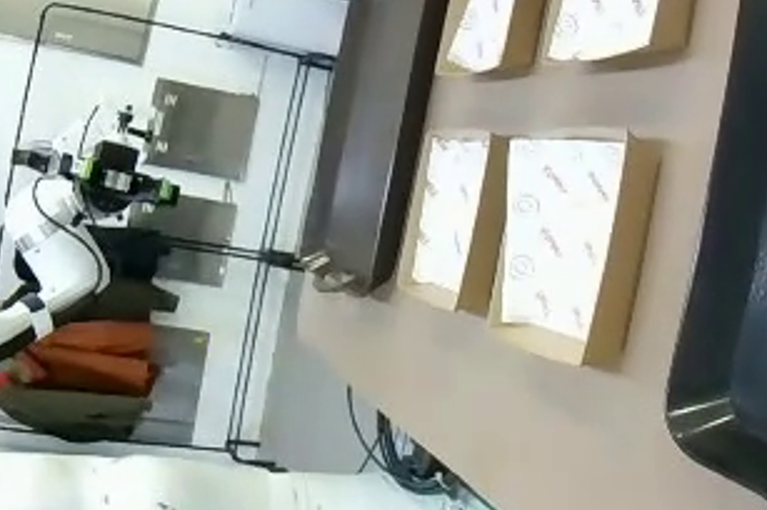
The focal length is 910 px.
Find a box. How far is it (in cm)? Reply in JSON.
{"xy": [580, 191], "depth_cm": 58.2}
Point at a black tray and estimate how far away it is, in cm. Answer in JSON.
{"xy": [381, 46], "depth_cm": 103.6}
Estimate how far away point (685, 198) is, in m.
0.507
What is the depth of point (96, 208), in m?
1.119
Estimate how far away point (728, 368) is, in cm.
44.4
